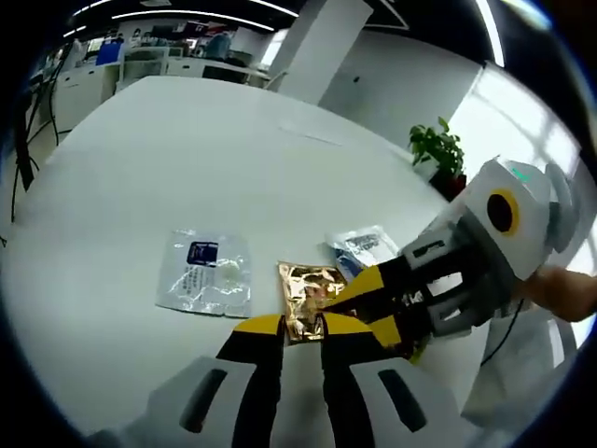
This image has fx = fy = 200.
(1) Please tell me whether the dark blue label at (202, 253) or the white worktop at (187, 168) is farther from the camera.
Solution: The white worktop is farther.
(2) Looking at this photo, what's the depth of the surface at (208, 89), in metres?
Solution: It's about 0.48 metres away.
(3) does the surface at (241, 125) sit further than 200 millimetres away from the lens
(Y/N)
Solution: Y
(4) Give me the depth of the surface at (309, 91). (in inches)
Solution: Depth: 97 inches.
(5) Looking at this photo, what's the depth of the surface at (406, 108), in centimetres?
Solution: Around 214 centimetres.
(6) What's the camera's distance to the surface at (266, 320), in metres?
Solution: It's 0.10 metres away.
